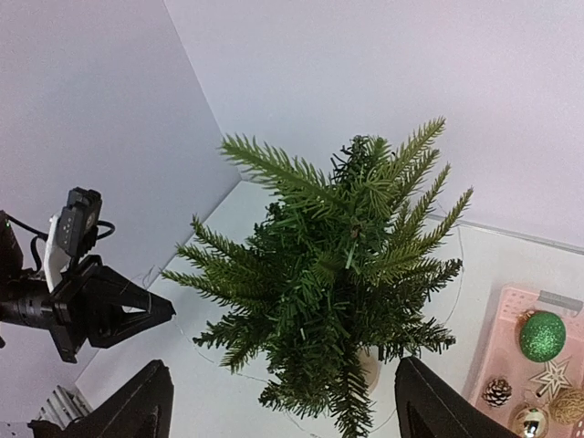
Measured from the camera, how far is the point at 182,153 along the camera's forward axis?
0.719 metres

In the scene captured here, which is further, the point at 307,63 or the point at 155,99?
the point at 155,99

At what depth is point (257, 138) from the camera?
75.7cm

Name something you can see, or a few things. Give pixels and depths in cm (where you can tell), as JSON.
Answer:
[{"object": "green ball", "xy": [543, 335], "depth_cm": 32.1}, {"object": "pine cone", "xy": [497, 393], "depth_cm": 31.7}, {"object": "star", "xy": [549, 376]}]

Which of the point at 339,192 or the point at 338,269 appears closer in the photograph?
the point at 339,192

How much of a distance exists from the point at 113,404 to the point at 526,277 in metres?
0.624

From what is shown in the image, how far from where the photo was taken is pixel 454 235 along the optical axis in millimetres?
567

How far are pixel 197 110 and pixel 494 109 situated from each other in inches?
25.30

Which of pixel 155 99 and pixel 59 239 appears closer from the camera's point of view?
pixel 59 239

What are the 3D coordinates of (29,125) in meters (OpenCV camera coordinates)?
(-0.447, -0.164, 0.404)

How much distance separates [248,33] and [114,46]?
274 millimetres

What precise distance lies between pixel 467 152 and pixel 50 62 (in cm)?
76.8

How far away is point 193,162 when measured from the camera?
2.466ft

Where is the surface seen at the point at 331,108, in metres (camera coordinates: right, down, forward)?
(0.090, -0.218, 0.585)

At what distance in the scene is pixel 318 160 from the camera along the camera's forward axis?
0.708 metres

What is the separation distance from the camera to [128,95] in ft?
1.835

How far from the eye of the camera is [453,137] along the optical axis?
48.9 centimetres

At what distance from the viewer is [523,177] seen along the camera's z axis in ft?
1.485
